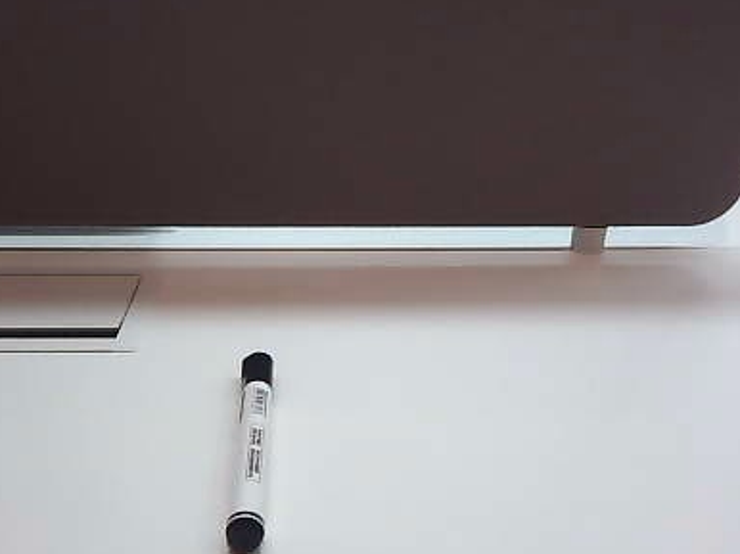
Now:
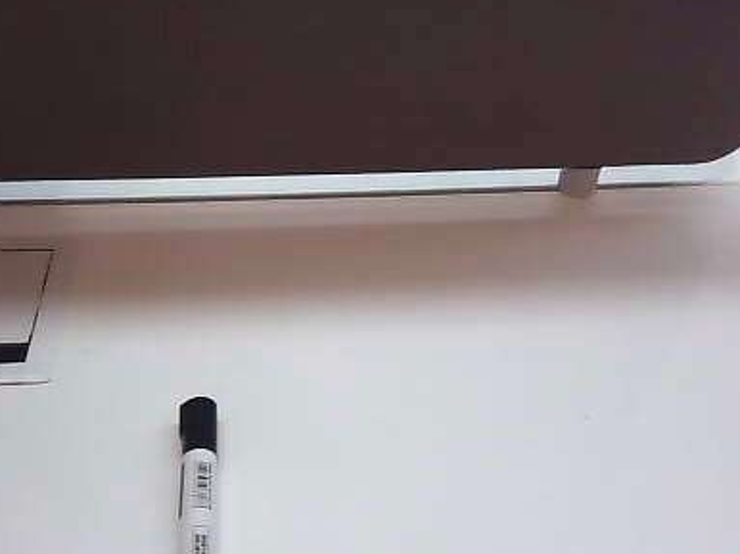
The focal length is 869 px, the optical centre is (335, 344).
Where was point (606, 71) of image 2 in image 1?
[601, 136]
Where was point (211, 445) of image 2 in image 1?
[267, 382]
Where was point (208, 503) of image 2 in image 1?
[263, 413]
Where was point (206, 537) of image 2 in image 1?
[261, 431]
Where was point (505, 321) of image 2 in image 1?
[521, 324]
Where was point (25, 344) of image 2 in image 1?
[117, 328]
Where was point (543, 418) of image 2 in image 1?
[553, 382]
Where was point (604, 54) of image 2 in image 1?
[598, 121]
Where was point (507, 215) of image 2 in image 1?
[525, 263]
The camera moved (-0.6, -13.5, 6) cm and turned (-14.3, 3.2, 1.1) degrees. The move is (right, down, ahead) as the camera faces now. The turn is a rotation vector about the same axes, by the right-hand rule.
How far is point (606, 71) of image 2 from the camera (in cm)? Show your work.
Match in image 1: (601, 136)
Lens distortion: small
Corrected for the turn = (601, 136) rotated by (14.3, -3.2, -1.1) degrees = (565, -113)
Disparity in y = -113 - 71 = -184 px
Pixels from centre = -113 - 344 = -457 px
Depth = (focal length × move down - pixels from centre × move ahead) / disparity = (869 × (-13.5) - (-457) × 6) / (-184) = (-11731.5 - (-2742)) / (-184) = -8989.5 / (-184) = 48.9 cm
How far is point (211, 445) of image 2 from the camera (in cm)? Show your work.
Match in image 1: (267, 382)
Lens distortion: small
Corrected for the turn = (267, 382) rotated by (14.3, -3.2, -1.1) degrees = (214, 164)
Disparity in y = 164 - 445 = -281 px
Pixels from centre = 164 - 344 = -180 px
Depth = (focal length × move down - pixels from centre × move ahead) / disparity = (869 × (-13.5) - (-180) × 6) / (-281) = (-11731.5 - (-1080)) / (-281) = -10651.5 / (-281) = 37.9 cm
